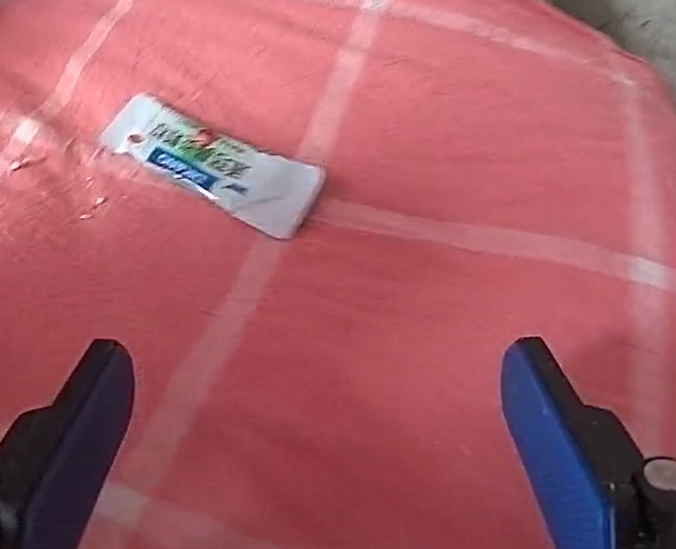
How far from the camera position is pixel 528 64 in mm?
207

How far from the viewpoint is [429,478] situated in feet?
0.392

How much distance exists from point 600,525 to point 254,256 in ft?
0.365

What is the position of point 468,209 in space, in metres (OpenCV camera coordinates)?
(0.036, -0.017, 0.168)

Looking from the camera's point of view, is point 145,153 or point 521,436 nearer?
point 521,436

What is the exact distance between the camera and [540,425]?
0.317 ft

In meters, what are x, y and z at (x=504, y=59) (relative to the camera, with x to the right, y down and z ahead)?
(0.061, -0.076, 0.208)

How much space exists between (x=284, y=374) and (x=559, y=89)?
13.9 cm

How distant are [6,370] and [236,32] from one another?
147mm

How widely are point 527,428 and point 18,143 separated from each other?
18.0 centimetres

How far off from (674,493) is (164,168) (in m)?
0.159

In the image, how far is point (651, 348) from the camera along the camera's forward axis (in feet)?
0.457

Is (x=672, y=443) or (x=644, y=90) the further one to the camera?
(x=644, y=90)

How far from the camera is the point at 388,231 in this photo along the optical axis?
0.163 meters

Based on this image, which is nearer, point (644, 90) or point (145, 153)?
point (145, 153)

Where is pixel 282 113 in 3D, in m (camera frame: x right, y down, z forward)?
(-0.018, -0.051, 0.192)

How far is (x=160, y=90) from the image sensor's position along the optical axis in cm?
20.1

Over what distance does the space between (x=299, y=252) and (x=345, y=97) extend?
64mm

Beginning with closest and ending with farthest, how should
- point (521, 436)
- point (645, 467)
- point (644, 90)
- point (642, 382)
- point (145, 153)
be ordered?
point (645, 467) → point (521, 436) → point (642, 382) → point (145, 153) → point (644, 90)

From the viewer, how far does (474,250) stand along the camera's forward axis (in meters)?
0.159

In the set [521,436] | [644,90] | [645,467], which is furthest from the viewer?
[644,90]

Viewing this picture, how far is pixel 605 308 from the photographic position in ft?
0.482

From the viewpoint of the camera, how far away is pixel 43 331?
0.142 metres
